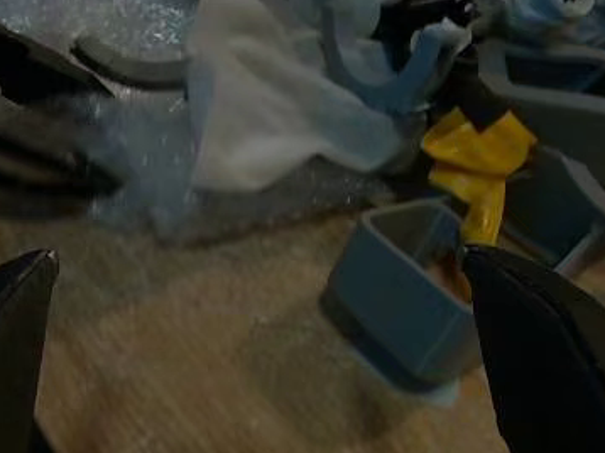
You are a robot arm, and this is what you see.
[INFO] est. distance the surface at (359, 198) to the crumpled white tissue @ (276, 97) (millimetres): 46
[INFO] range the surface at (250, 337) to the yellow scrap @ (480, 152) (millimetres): 90
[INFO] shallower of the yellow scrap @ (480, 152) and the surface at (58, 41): yellow scrap @ (480, 152)
